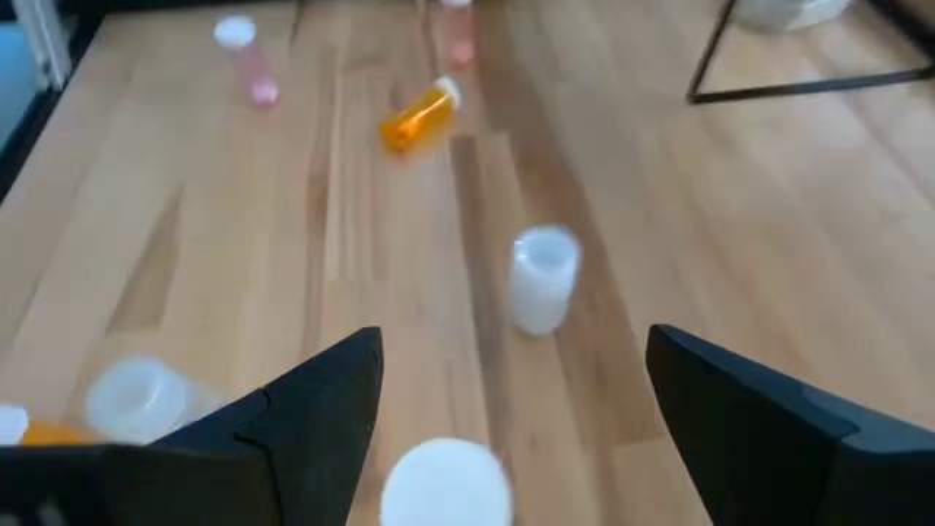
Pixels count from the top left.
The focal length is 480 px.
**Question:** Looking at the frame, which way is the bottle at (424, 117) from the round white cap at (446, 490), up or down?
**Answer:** up

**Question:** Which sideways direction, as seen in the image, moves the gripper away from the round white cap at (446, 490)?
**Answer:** right

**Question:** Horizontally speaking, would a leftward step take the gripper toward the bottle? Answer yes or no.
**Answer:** yes

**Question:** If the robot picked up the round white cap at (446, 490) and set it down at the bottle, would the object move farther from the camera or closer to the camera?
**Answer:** farther

